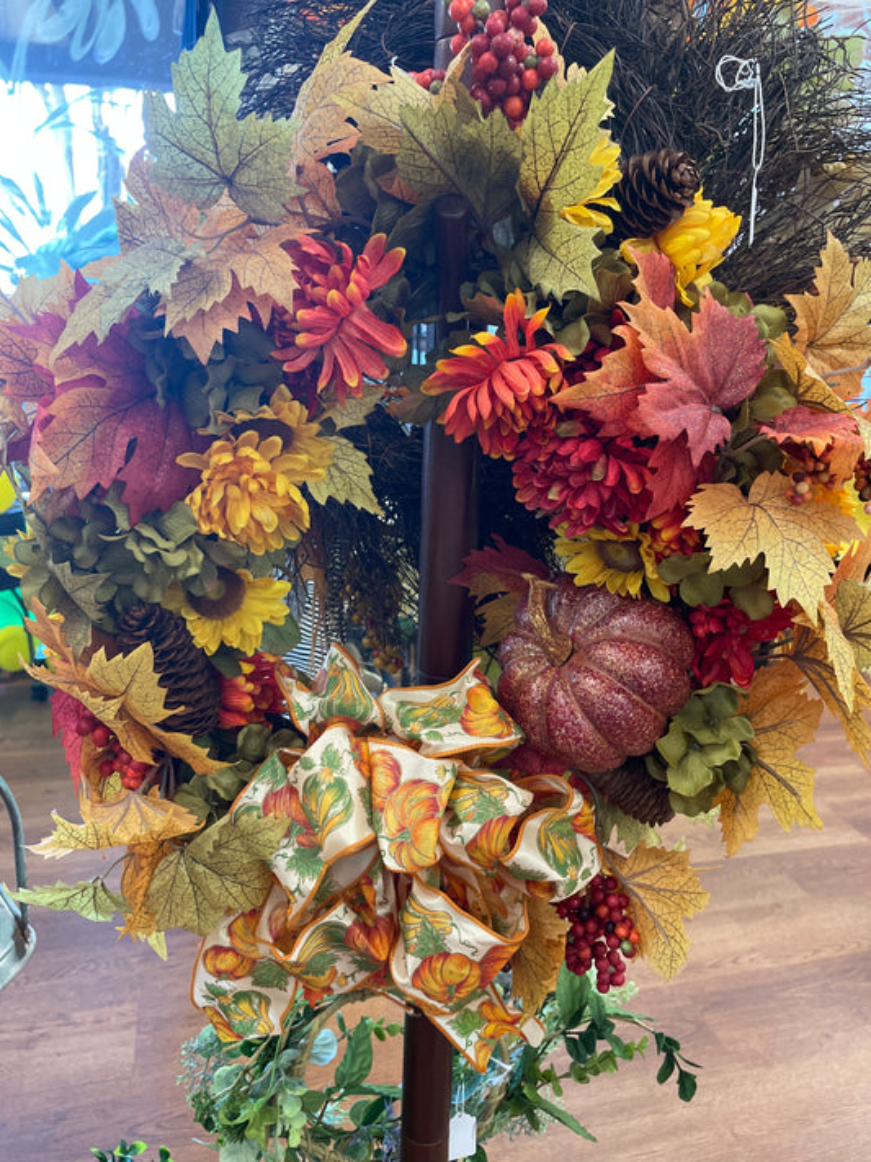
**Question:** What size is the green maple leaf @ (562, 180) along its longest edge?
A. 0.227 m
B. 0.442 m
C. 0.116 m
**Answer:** C

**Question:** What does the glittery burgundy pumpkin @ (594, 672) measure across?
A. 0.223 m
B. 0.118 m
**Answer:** B

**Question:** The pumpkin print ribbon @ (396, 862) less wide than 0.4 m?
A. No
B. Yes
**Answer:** B

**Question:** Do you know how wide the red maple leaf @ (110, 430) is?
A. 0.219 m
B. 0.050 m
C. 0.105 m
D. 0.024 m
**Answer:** C

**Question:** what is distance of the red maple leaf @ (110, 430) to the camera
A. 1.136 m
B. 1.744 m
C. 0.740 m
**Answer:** C

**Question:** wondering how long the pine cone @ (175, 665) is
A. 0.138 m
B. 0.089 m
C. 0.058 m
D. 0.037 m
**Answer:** B

